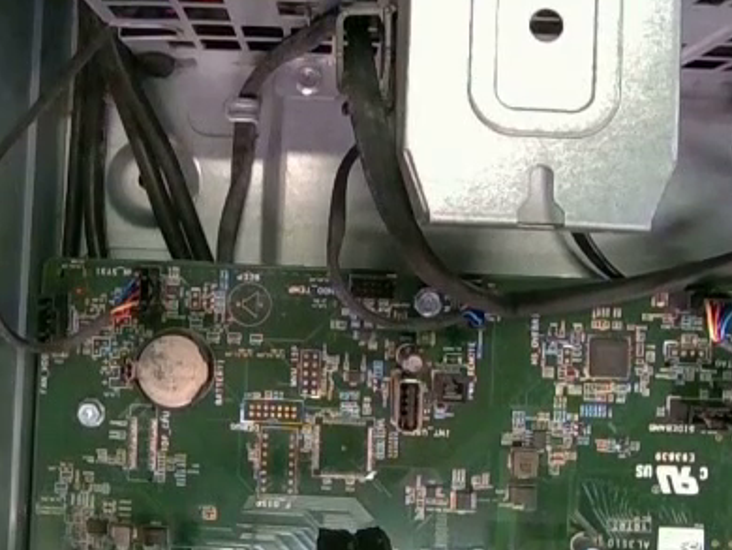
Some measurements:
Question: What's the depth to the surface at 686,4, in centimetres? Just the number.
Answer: 17

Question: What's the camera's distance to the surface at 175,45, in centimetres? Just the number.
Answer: 21

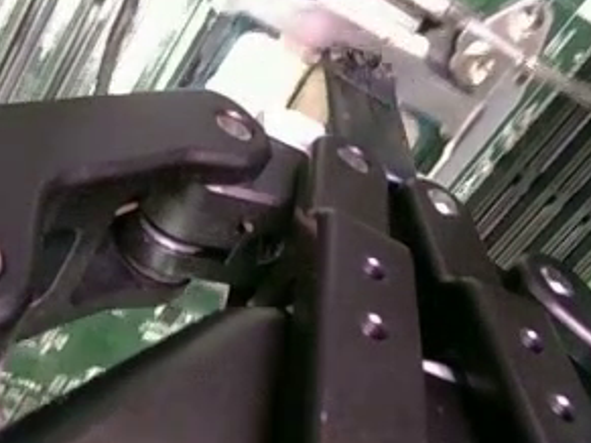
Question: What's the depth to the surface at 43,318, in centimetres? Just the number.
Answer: 10

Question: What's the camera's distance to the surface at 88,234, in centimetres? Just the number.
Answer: 10

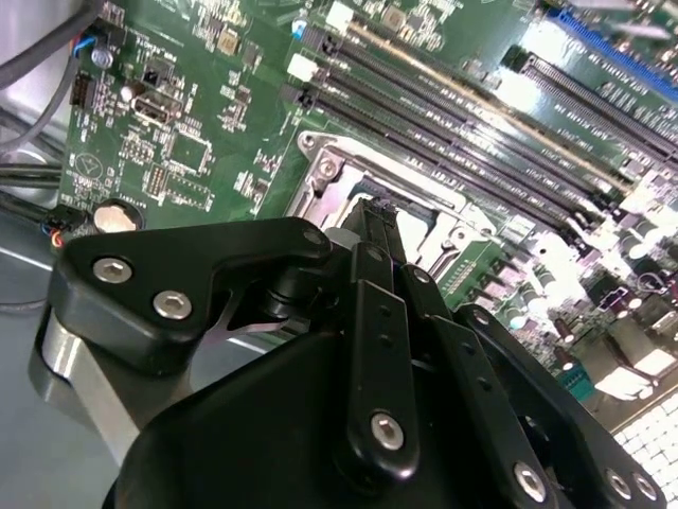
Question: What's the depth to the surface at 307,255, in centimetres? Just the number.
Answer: 11

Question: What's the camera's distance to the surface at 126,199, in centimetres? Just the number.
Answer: 20

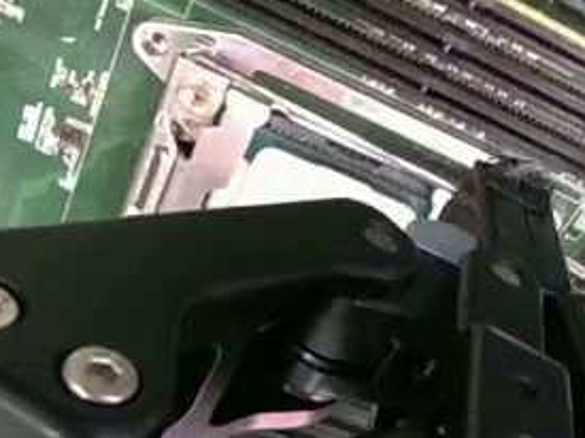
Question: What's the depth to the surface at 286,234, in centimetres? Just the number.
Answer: 11

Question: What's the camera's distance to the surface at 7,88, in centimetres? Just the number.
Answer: 20

